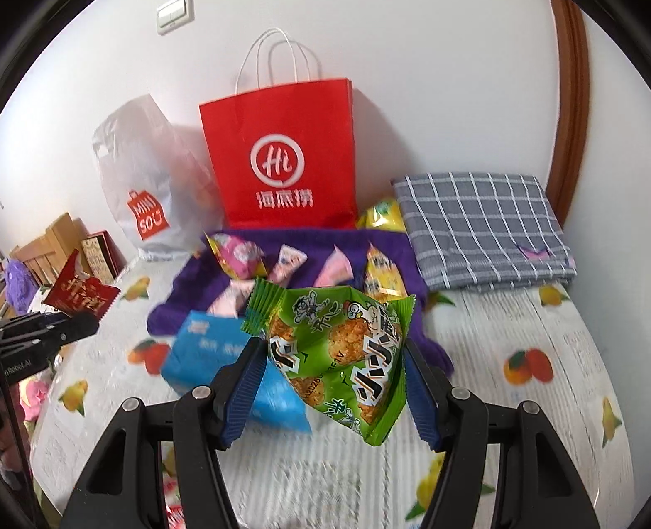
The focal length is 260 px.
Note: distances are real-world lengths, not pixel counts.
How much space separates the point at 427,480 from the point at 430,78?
55.7 cm

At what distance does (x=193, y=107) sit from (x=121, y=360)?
473 millimetres

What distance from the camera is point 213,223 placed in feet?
1.450

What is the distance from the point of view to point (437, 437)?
0.187 ft

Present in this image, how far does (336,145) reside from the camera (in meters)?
0.336

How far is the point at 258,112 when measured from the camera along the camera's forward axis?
309 millimetres

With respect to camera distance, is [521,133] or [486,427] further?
[521,133]

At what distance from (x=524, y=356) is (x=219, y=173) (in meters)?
0.512

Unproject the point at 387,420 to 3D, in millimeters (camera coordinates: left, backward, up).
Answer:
(-27, -95, -68)

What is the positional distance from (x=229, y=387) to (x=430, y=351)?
21.3cm

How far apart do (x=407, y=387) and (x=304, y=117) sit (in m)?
0.341

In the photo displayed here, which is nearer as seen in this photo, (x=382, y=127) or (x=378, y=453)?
(x=378, y=453)

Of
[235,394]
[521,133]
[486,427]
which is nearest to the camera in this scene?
[486,427]

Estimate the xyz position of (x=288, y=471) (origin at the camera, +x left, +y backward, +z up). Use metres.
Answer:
(0.034, -0.170, -0.181)

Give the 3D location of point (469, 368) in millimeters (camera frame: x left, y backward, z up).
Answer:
(-158, -233, -113)

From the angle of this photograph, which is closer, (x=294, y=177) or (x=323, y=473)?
(x=323, y=473)

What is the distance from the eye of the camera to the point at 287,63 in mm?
345

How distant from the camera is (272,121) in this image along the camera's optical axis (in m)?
0.317

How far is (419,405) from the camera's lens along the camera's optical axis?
0.077 metres

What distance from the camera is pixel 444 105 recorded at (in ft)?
1.191

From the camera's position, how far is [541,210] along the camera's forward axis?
0.367 metres

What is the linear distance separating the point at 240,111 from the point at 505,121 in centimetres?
47.9

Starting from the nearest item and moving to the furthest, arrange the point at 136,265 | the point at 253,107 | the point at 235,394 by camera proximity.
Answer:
the point at 235,394 → the point at 253,107 → the point at 136,265
